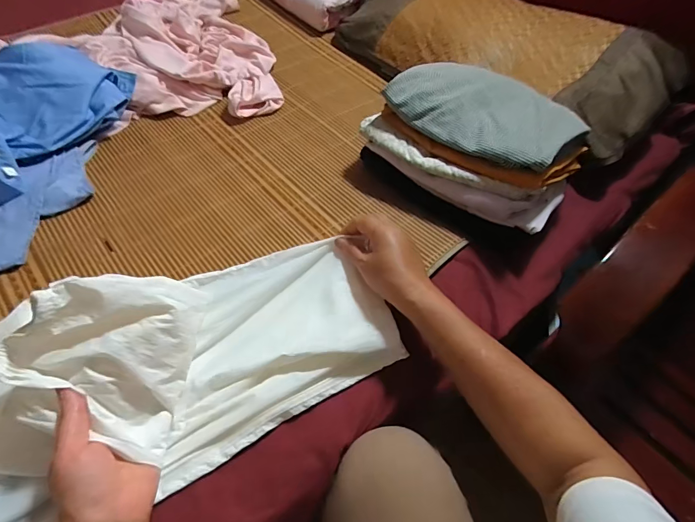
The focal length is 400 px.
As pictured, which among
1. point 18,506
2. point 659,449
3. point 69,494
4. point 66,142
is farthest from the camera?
point 66,142

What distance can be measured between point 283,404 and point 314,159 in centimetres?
42.7

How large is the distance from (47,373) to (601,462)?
487mm

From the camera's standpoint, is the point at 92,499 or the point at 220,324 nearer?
the point at 92,499

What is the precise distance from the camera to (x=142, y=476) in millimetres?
344

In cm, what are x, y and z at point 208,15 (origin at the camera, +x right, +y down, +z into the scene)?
(-30.5, -53.6, 86.5)

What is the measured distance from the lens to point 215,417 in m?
0.399

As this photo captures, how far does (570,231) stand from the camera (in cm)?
61.1

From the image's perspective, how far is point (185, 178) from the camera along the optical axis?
2.094 feet

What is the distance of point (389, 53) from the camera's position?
829 mm

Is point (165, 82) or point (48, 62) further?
point (165, 82)

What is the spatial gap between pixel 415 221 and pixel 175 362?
0.372 meters

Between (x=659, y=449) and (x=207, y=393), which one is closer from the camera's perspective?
(x=207, y=393)

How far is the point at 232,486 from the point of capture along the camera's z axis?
38.0 cm

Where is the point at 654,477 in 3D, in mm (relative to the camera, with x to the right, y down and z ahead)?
(421, 297, 543)

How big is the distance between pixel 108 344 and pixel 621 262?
1.743 feet

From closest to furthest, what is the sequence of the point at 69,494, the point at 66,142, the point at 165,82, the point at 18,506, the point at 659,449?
the point at 69,494
the point at 18,506
the point at 659,449
the point at 66,142
the point at 165,82

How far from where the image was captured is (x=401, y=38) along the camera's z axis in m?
0.807

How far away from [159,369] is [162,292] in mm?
75

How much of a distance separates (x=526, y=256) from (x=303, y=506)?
0.431 metres

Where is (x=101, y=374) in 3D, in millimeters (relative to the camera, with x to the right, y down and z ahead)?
(-218, 100, 349)

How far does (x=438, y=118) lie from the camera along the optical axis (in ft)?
1.859

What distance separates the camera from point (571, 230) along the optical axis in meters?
0.612
